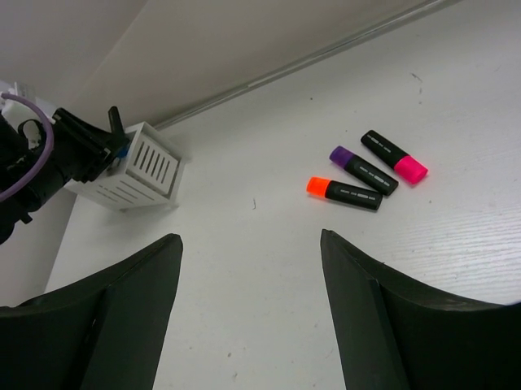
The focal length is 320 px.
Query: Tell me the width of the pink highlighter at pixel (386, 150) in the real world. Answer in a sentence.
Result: The real-world width of the pink highlighter at pixel (386, 150) is close to 2.4cm.
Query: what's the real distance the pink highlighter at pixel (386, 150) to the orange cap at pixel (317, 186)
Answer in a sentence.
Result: The orange cap at pixel (317, 186) lies at a distance from the pink highlighter at pixel (386, 150) of about 10.2cm.
